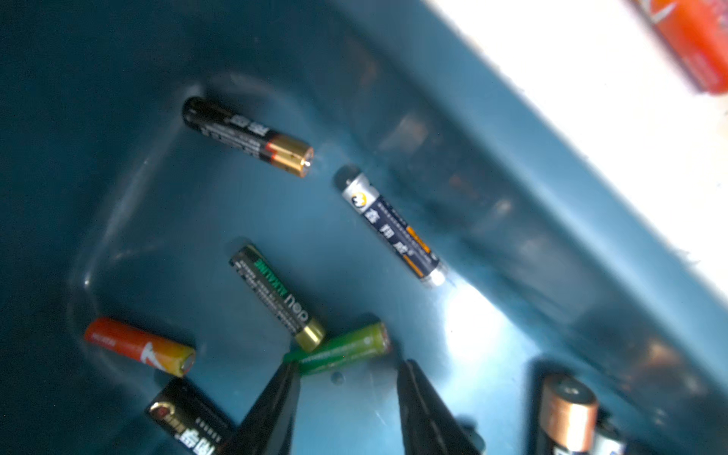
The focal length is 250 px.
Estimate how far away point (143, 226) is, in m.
0.100
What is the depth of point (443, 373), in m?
0.096
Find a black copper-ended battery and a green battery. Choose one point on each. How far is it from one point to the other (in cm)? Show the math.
Black copper-ended battery: pixel (233, 130), depth ≈ 8.6 cm
Green battery: pixel (365, 343), depth ≈ 9.2 cm
Difference in the image plane ≈ 8.3 cm
Depth difference = 9.2 - 8.6 = 0.6 cm
Straight-line distance = sqrt(difference in the image plane^2 + depth difference^2) = sqrt(8.3^2 + 0.6^2) = 8.3 cm
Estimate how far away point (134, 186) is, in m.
0.097
